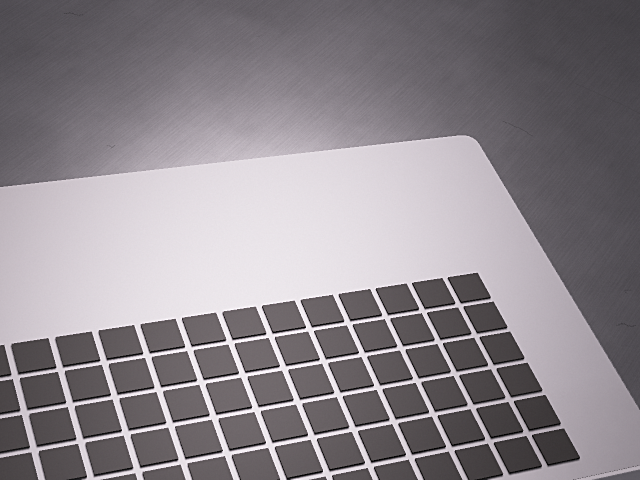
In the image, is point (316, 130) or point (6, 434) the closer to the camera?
point (6, 434)

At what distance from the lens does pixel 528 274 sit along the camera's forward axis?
0.681m

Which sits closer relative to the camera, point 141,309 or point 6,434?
point 6,434

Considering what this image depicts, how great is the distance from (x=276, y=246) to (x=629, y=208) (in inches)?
8.09

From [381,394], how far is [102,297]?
0.433 ft

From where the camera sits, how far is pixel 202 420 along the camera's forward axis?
58.5 cm

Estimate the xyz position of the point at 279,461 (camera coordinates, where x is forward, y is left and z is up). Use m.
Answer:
(0.577, 0.017, -0.092)

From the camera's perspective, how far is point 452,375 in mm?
627

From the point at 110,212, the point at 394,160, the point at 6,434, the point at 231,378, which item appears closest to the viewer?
the point at 6,434

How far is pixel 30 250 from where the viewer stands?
63.5cm

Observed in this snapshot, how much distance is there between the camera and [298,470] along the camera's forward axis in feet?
1.886

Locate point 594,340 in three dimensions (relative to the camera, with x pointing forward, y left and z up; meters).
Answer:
(0.657, -0.130, -0.048)

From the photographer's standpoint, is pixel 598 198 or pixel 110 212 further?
pixel 598 198

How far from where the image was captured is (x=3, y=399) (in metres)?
0.574

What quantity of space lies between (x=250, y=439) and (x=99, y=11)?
31.1cm

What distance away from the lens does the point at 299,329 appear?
63.0 centimetres

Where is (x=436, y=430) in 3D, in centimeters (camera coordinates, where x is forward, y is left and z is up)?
(60.2, -5.0, -8.3)

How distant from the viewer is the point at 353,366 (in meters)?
0.619

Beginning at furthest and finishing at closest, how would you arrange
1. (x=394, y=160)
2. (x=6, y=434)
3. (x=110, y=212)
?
(x=394, y=160)
(x=110, y=212)
(x=6, y=434)

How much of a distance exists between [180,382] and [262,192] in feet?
0.423

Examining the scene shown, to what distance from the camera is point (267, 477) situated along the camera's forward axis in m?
0.570

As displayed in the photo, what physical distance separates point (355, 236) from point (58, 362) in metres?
0.164

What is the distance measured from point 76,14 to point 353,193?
202mm
